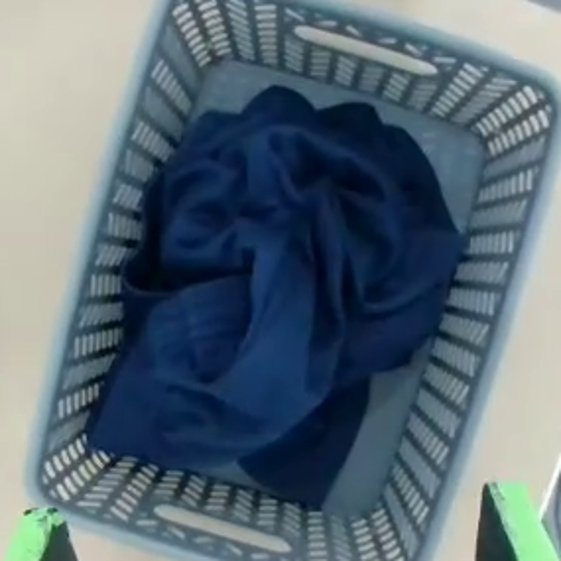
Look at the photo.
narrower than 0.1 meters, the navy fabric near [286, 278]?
No.
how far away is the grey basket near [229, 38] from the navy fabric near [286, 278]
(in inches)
6.7
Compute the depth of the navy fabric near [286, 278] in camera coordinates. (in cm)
38.2
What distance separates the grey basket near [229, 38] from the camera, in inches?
16.7
